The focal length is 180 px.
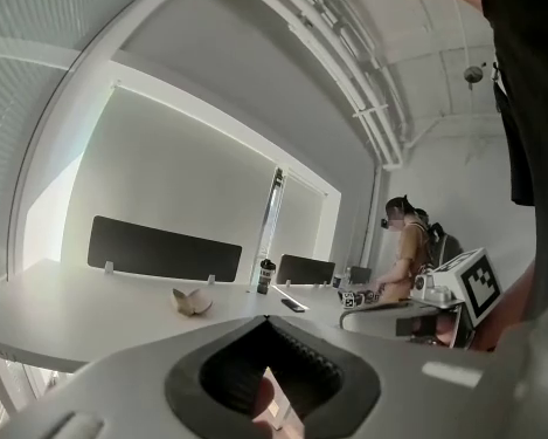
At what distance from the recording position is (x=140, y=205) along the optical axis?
850mm

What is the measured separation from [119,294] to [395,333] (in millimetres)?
818

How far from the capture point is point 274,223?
1553 millimetres

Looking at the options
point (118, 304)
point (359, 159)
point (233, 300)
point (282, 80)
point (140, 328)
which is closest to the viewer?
point (140, 328)

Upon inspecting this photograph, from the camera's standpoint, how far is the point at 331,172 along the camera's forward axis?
1831 millimetres

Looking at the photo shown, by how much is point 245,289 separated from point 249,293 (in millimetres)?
58

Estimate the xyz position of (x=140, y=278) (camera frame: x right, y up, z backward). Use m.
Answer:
(-0.661, -0.282, -0.722)

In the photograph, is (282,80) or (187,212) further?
(282,80)

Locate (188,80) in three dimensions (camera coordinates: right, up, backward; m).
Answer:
(-0.483, 0.812, -0.824)

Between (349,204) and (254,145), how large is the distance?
1429mm

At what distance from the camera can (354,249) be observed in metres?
2.369

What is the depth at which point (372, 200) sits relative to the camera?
2.725 m

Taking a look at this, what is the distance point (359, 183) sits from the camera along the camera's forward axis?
7.812 ft

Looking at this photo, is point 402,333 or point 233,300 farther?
point 233,300

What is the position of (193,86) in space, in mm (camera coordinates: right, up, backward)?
(-459, 781, -847)

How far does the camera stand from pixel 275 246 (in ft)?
5.157

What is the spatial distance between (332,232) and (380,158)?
182.1 centimetres

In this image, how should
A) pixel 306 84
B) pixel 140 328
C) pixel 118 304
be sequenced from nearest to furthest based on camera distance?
pixel 140 328 < pixel 118 304 < pixel 306 84

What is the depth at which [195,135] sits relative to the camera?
3.404 ft

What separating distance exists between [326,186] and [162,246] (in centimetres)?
162.4

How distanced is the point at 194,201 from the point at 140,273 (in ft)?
1.737

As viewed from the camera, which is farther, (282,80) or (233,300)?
(282,80)

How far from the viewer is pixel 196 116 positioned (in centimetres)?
101.8
